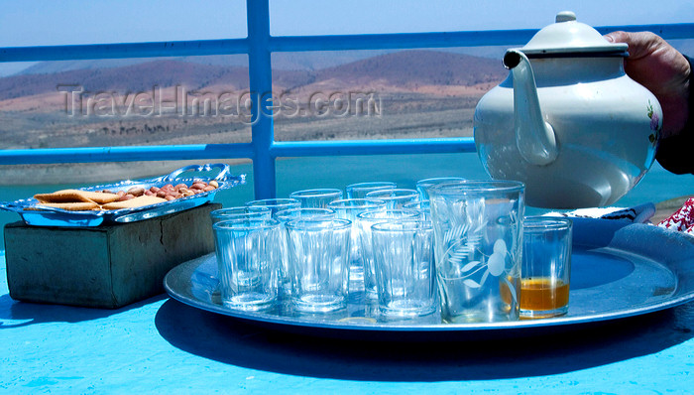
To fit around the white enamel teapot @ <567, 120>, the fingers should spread 0.177 m.
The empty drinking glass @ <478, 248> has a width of 0.070 m.
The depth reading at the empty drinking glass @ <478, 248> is 0.830 m.
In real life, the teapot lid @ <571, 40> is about 0.104 m long.
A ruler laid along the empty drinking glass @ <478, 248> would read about 0.113 m.
